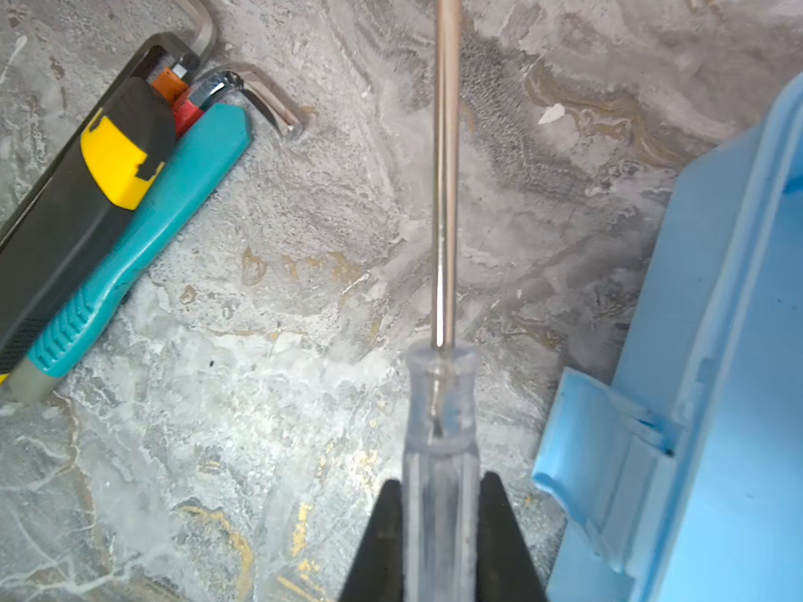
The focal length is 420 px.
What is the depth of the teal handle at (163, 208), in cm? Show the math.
Actual size ≈ 14.4 cm
Endpoints: (40, 370), (240, 108)
Size in the image = √((240 - 40)² + (370 - 108)²) = 330 px
Depth = focal length · actual size / size in the image = 420 · 14.4 / 330 = 18.3 cm
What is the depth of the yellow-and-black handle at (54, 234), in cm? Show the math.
Actual size ≈ 3.5 cm
Endpoints: (26, 216), (97, 263)
Size in the image = √((97 - 26)² + (263 - 216)²) = 85 px
Depth = focal length · actual size / size in the image = 420 · 3.5 / 85 = 17.3 cm
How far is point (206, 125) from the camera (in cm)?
19.6
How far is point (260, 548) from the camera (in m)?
0.195
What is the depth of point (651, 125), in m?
0.193
